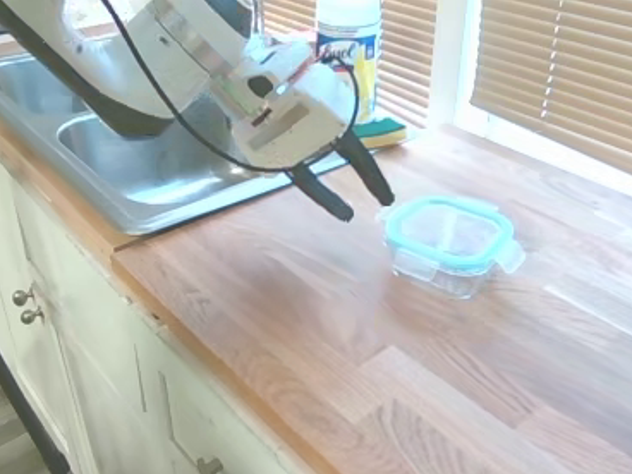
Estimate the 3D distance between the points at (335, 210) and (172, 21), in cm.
31.1
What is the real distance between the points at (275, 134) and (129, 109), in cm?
19.1
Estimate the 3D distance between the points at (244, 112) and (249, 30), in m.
0.107
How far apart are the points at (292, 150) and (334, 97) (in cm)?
10.7
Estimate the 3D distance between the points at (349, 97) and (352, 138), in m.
0.054
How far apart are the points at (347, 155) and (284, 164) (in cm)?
10.3
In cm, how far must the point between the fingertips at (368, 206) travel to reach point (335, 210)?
4.6
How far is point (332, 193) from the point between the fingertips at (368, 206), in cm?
5.3
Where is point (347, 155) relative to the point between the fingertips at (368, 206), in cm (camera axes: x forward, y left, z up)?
-6.5, 2.7, 5.6
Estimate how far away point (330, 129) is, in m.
0.710
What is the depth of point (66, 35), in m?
0.548
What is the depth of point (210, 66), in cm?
64.5
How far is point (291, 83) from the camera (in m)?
0.689
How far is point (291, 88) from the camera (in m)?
0.689
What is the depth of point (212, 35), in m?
0.627
